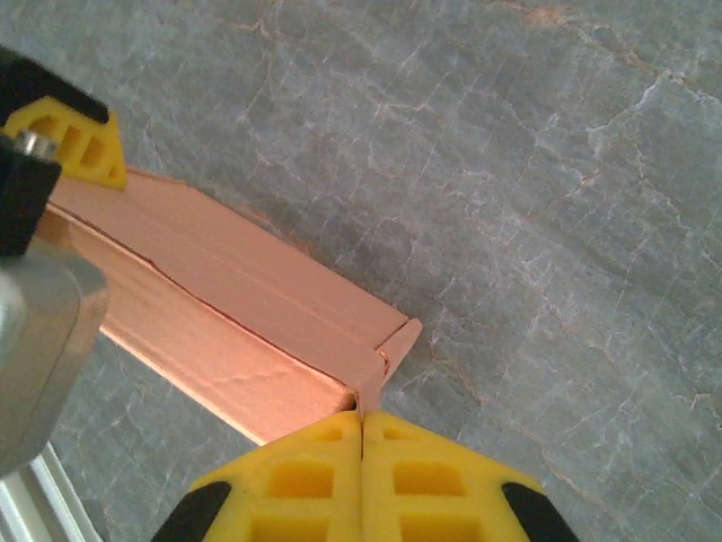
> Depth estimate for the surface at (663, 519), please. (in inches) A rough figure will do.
8 in
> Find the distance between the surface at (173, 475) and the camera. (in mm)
241 mm
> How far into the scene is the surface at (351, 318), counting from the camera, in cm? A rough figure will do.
16 cm
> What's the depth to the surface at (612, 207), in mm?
206 mm
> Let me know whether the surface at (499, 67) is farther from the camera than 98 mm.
yes
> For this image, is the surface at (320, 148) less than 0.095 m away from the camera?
no
